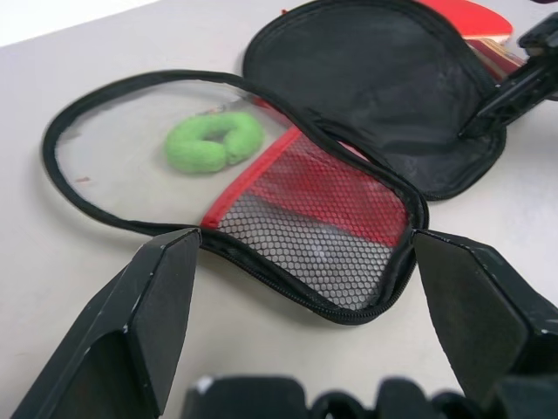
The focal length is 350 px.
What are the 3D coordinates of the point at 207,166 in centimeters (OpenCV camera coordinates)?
(-4.6, -2.9, 21.9)

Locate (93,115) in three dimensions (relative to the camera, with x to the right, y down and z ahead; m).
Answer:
(-0.133, -0.069, 0.245)

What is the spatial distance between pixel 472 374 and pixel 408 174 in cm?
18.2

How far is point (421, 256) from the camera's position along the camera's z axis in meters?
0.099

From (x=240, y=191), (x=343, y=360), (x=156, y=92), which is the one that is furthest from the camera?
(x=156, y=92)

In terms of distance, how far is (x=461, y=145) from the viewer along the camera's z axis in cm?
26.1

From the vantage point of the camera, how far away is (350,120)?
10.47 inches

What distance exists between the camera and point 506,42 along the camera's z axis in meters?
0.388

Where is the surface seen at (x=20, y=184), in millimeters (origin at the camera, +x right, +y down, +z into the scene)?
(-148, -16, 195)

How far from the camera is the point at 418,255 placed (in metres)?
0.101

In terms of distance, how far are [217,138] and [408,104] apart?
0.532 ft

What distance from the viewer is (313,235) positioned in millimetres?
184

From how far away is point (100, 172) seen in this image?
0.210m

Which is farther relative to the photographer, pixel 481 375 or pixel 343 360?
pixel 343 360

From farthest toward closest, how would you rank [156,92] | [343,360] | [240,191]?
1. [156,92]
2. [240,191]
3. [343,360]

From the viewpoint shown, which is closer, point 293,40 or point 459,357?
point 459,357

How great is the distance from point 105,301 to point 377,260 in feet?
0.471

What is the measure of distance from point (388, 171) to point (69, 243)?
0.186 m

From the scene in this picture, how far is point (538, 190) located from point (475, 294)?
0.703 ft

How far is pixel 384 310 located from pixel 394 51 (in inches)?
10.36

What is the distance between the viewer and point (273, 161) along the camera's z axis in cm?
22.1

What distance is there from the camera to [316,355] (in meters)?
0.147
